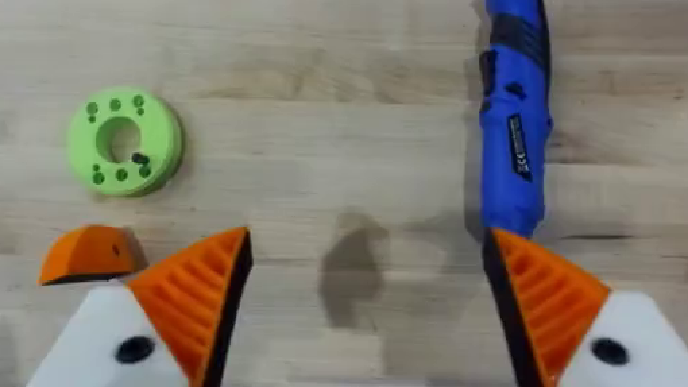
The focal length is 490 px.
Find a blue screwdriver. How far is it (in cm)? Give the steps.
Pixel: (514, 100)
Edge pixels: (480, 109), (549, 109)
Apparent span = 549 - 480 = 69 px
True span ≈ 5.1 cm
Distance = focal length × true span / apparent span = 490 × 5.1 / 69 = 36.2 cm
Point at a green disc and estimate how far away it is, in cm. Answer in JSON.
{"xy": [124, 140], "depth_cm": 41.4}
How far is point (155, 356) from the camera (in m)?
0.153
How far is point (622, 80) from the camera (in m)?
0.405
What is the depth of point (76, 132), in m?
0.398
